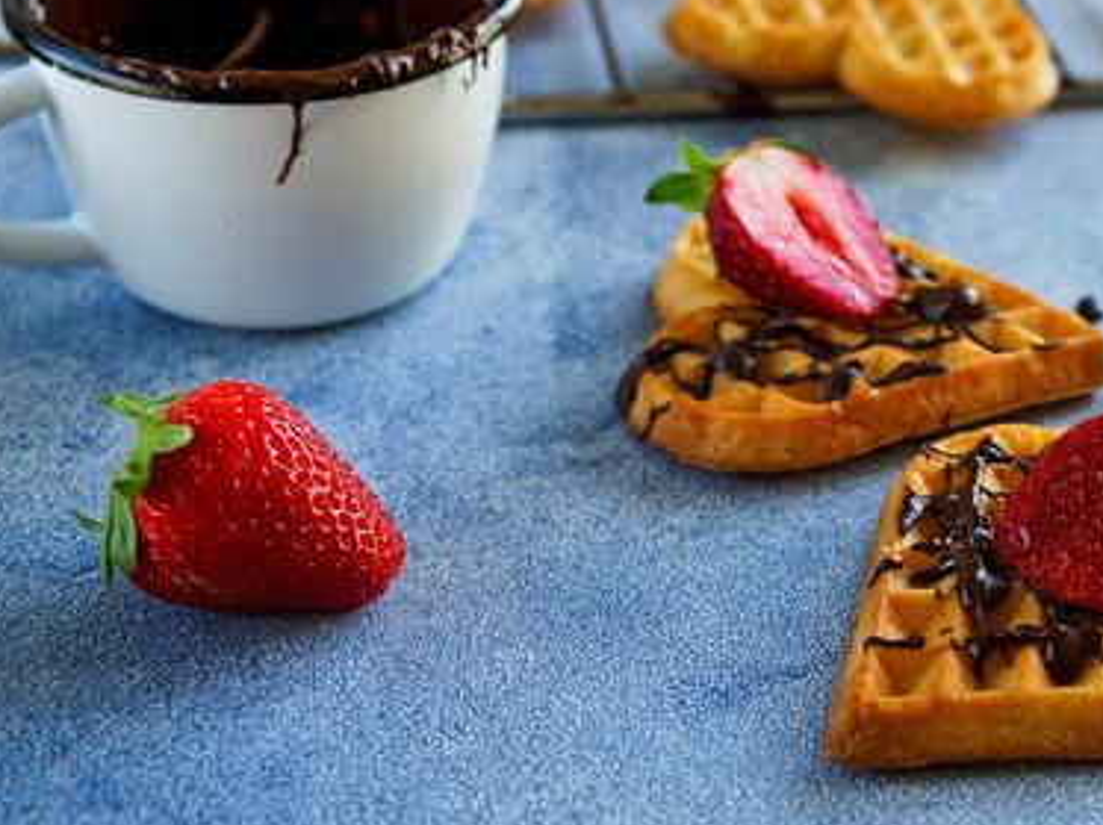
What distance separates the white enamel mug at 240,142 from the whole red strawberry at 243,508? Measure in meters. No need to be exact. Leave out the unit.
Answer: 0.08
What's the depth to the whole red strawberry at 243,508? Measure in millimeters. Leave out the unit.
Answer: 460
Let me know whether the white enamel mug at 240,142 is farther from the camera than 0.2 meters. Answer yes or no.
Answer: Yes
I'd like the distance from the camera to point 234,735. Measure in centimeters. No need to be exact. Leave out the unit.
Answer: 46
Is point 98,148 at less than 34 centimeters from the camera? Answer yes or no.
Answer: No
